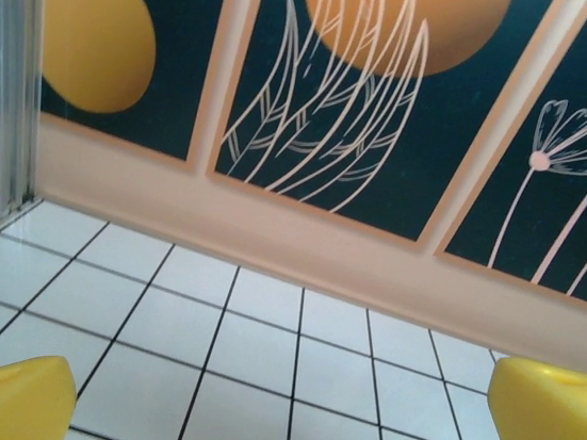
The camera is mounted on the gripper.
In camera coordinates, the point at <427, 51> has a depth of 503 millimeters.
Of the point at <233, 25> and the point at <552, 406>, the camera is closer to the point at <552, 406>.
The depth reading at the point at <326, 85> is 530 millimeters.
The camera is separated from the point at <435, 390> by 532 millimeters.
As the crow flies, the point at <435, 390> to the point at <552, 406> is 510 millimeters.
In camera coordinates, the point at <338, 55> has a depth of 514 millimeters.
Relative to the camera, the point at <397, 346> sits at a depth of 580 millimeters.
